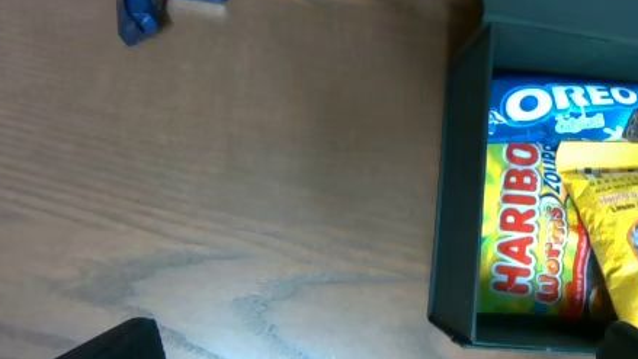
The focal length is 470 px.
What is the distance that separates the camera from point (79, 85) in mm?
334

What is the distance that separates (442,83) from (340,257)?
5.70 inches

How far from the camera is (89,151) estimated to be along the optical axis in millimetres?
329

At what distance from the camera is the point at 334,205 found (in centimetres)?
32.5

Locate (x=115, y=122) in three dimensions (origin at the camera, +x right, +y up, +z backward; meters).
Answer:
(-0.134, 0.038, -0.331)

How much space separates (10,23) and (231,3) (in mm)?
145

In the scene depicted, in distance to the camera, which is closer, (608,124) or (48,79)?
(608,124)

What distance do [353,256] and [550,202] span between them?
0.138m

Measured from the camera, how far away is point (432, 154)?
32.9cm

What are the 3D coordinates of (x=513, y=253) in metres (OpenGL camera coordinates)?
(0.131, -0.050, -0.303)

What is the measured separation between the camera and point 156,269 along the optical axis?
1.049ft

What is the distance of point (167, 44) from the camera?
0.338 metres

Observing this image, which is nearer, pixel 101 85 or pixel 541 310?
pixel 541 310

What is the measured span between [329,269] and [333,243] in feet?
0.058

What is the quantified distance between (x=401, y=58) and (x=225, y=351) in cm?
23.3

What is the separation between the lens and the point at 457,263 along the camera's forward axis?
0.898 feet

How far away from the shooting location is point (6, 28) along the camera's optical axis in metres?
0.339

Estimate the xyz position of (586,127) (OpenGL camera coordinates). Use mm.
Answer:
(173, 34, -286)

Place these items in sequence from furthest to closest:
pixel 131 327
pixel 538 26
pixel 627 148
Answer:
pixel 627 148 > pixel 538 26 > pixel 131 327

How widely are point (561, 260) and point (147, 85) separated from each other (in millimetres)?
304

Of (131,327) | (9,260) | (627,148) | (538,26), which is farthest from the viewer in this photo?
(9,260)

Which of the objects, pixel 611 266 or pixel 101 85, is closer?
pixel 611 266

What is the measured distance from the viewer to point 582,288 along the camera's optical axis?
11.74 inches
